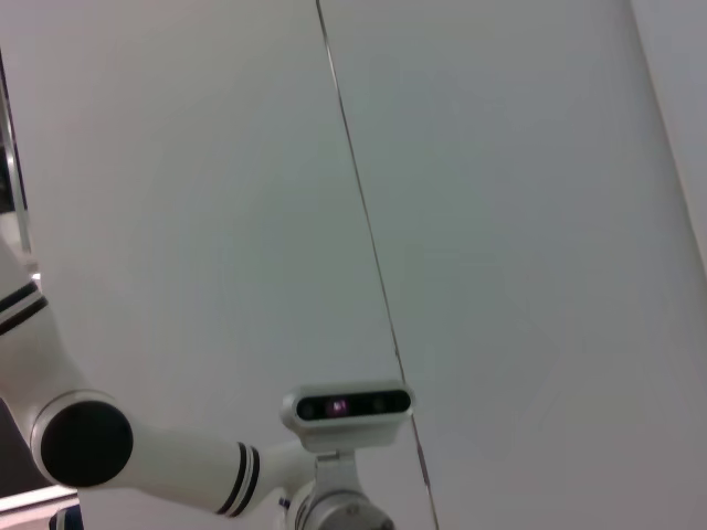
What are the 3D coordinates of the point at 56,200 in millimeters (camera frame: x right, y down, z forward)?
(-360, -79, 800)

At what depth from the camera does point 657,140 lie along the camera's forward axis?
843 mm

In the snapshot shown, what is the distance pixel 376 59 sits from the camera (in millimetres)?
837

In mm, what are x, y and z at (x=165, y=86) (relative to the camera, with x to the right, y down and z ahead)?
(-240, -221, 825)

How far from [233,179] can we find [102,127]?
169mm

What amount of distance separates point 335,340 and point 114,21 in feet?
1.569

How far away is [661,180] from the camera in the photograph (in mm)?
839

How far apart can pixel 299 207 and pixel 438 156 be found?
0.183 metres

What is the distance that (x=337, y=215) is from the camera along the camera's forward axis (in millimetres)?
816

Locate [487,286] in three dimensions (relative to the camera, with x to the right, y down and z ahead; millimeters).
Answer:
(155, 24, 816)

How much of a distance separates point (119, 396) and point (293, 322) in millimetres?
214

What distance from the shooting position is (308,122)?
2.713ft

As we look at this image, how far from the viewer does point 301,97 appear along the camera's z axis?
0.830 meters

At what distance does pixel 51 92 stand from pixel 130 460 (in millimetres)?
530

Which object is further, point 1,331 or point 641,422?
point 641,422

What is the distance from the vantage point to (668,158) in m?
0.843

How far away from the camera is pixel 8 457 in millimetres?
1543

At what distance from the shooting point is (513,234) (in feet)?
2.706

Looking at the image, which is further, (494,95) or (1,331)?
(494,95)

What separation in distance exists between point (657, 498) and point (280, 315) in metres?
0.492
